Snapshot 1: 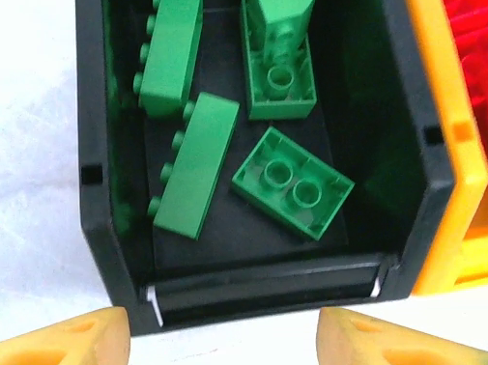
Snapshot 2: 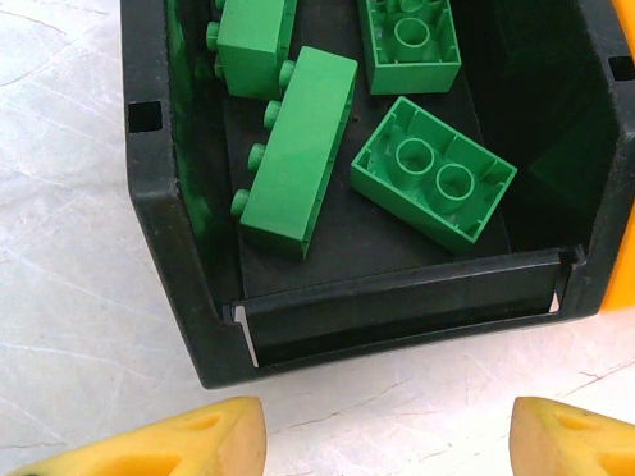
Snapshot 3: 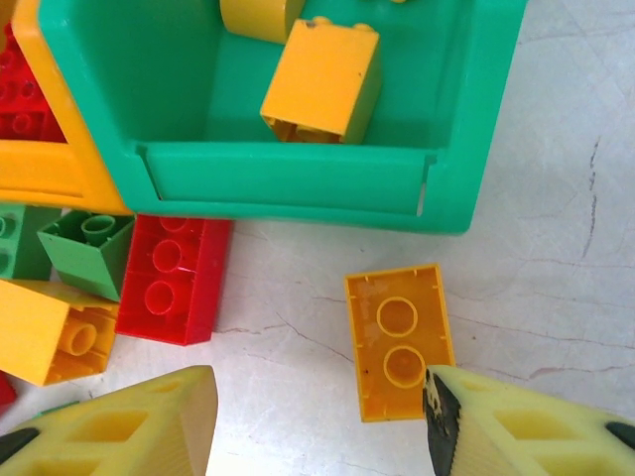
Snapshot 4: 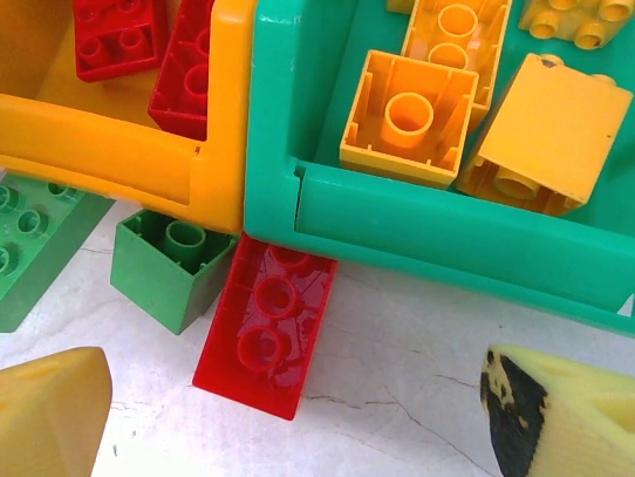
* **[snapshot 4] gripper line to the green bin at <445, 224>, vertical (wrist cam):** 1.3 cm up
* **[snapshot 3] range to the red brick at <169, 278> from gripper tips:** 8.3 cm
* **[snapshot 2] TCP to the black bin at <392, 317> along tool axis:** 4.9 cm
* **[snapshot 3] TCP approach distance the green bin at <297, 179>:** 5.2 cm
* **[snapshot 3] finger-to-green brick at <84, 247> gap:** 10.9 cm
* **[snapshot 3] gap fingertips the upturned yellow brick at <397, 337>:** 4.4 cm
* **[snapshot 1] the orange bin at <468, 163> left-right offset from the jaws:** 8.0 cm to the right
